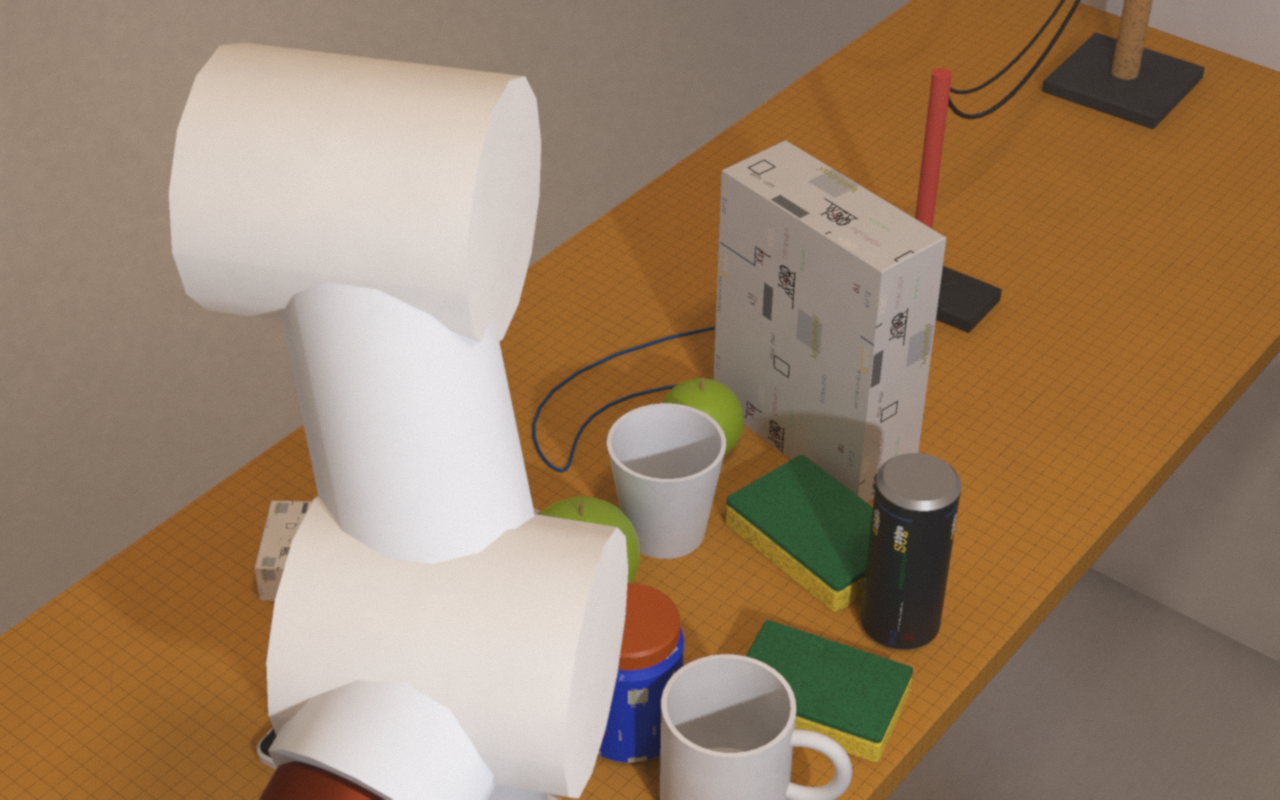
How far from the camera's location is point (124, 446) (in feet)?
8.236

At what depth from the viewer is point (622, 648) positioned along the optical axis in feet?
3.762

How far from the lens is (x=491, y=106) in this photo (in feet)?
2.234

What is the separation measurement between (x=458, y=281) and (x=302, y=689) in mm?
156

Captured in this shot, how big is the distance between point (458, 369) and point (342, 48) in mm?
2693

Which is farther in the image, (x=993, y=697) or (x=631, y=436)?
(x=993, y=697)

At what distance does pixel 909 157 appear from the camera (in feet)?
5.697

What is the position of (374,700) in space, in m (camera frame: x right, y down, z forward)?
(-0.093, 0.105, 0.680)

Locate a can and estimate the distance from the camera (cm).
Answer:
(909,550), 121.8 cm

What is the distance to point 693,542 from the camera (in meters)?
1.344

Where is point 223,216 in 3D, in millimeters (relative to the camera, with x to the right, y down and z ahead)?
(-147, -65, 686)

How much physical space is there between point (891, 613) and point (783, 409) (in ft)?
0.676

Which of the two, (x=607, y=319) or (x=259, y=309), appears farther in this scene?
(x=607, y=319)

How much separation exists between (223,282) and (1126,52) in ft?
4.188

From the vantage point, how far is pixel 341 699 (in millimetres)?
684

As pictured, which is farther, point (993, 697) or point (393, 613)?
point (993, 697)

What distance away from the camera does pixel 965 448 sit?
56.55 inches

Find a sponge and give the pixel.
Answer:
[807,528]

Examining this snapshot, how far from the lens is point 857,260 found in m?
1.266
